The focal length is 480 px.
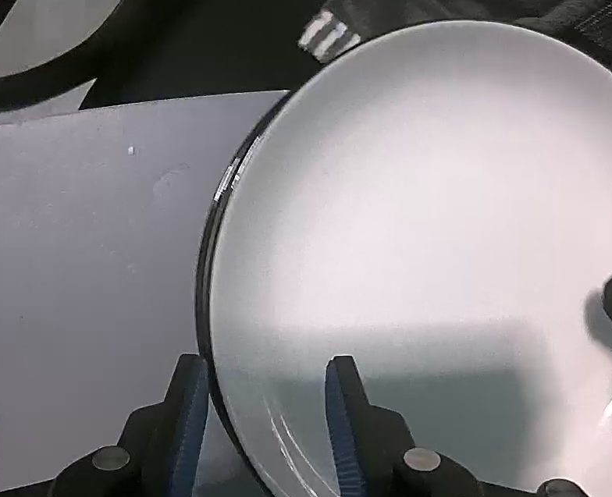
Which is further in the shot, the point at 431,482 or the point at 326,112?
the point at 326,112

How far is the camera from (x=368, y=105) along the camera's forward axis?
125 millimetres

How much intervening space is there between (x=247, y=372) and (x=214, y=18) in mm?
327

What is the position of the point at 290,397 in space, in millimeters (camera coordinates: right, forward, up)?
(-4, 119, -38)

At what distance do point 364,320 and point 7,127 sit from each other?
13.5cm

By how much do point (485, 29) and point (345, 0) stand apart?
0.28 meters

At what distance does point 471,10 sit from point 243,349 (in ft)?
1.16

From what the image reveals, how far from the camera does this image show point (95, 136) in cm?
14.6

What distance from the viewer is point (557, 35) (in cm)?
32.4

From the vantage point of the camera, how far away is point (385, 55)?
12.0cm

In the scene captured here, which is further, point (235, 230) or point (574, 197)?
point (574, 197)

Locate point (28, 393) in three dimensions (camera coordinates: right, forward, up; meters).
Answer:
(-0.092, 0.137, -0.050)

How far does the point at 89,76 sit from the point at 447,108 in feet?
1.00

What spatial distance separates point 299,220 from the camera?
0.12 meters

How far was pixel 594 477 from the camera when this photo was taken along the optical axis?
0.13m

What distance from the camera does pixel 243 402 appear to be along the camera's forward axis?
11.1 cm

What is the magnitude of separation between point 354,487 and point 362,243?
6.8 centimetres

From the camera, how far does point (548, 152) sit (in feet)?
0.45

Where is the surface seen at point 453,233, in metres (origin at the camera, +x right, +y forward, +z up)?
(0.044, 0.137, 0.004)

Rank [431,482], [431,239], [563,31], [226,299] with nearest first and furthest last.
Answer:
[431,482]
[226,299]
[431,239]
[563,31]

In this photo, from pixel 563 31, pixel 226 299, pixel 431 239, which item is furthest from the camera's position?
pixel 563 31

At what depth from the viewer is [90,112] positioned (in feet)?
0.48

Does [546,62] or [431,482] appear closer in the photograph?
[431,482]
